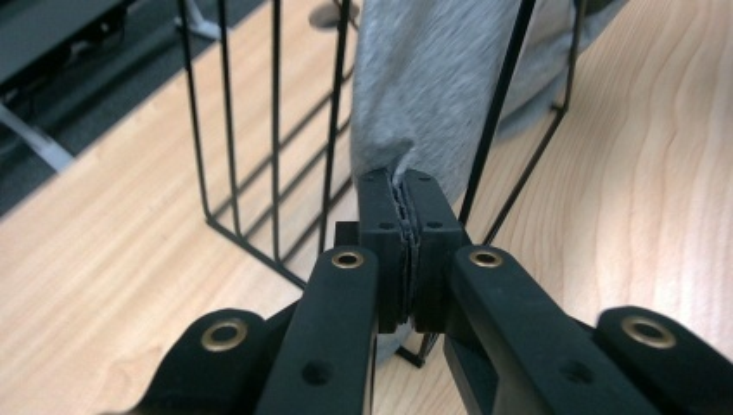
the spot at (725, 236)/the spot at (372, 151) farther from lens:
the spot at (725, 236)
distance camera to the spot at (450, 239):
3.4 inches
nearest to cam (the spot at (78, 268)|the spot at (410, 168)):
the spot at (410, 168)
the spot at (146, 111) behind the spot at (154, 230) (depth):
2.7 inches
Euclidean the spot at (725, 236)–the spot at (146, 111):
16.0 inches
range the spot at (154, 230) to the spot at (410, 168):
7.9 inches
